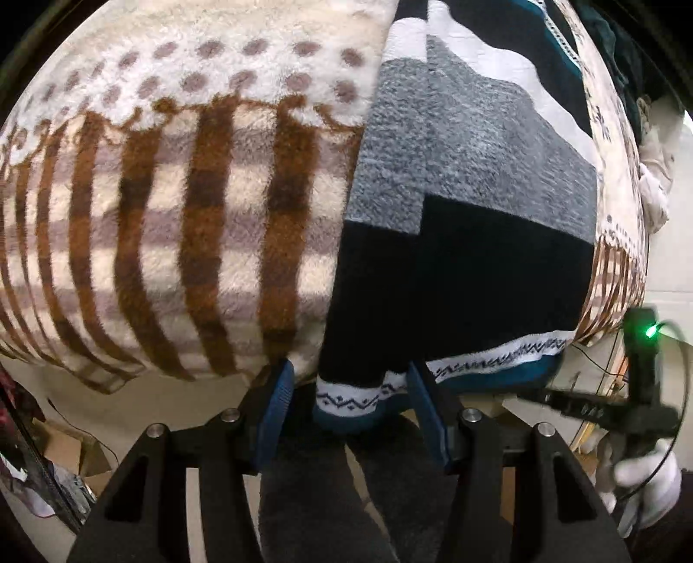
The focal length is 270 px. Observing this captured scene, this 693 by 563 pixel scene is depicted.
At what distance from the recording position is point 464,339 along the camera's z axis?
0.183 m

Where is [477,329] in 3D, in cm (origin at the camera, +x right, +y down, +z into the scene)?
(10.0, 2.8, 18.1)

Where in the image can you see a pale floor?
[152,407]

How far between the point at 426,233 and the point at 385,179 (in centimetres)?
3.7

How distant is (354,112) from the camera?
0.404ft

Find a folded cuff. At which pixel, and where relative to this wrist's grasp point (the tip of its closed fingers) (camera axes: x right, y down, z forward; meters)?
(353, 401), offset (0.006, 0.044, 0.051)

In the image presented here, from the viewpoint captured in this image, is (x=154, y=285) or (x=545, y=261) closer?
(x=154, y=285)

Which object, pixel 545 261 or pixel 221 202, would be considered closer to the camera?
pixel 221 202

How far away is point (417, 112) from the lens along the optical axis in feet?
0.363

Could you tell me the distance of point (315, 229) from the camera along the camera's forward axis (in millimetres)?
139

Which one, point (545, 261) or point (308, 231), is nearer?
point (308, 231)

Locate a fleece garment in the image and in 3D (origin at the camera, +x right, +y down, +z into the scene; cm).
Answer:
(468, 182), at (7.1, -6.4, 13.2)

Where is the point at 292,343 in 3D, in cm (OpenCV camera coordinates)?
(-3.5, 3.4, 17.0)

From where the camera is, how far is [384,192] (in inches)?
4.99

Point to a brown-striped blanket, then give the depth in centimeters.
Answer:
(173, 208), 11.1 centimeters

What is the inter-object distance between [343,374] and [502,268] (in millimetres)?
135

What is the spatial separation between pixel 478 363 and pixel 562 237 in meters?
0.146

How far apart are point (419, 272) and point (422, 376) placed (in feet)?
0.202

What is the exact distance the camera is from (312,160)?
125 mm

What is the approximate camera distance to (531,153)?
0.146 m

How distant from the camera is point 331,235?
14.2cm
